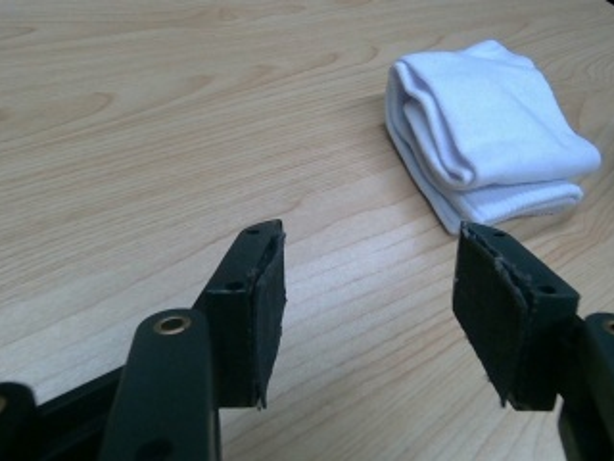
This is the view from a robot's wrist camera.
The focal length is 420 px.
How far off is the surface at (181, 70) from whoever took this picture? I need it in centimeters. Maybe 22.4 centimeters.
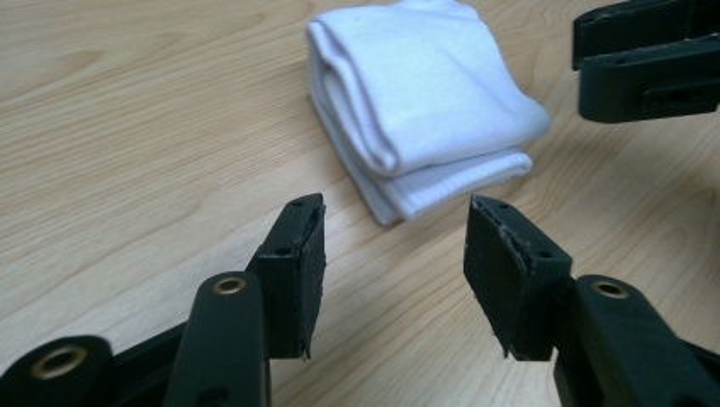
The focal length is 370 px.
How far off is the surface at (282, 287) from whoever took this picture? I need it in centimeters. Maybe 7.3 centimeters.
